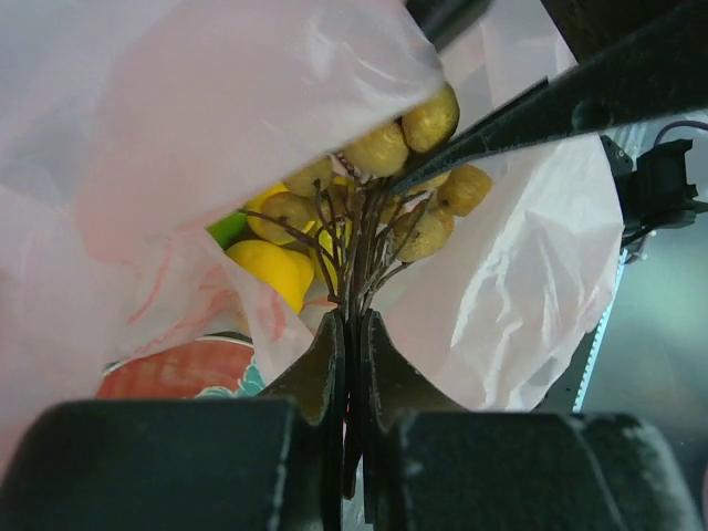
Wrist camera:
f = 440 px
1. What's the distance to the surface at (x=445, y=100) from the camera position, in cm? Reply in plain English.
From the viewpoint of this photo, the surface at (x=445, y=100) is 13.2 cm away.
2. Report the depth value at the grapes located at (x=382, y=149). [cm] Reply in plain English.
The depth of the grapes located at (x=382, y=149) is 14.0 cm.
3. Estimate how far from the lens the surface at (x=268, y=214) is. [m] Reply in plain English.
The camera is separated from the surface at (x=268, y=214) by 0.176 m.
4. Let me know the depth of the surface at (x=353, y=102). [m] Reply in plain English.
The surface at (x=353, y=102) appears at a camera distance of 0.124 m.
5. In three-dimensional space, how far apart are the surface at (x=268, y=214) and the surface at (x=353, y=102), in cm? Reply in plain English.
In the real scene, the surface at (x=268, y=214) and the surface at (x=353, y=102) are separated by 6.7 cm, point to point.
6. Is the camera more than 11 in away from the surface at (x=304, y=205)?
no
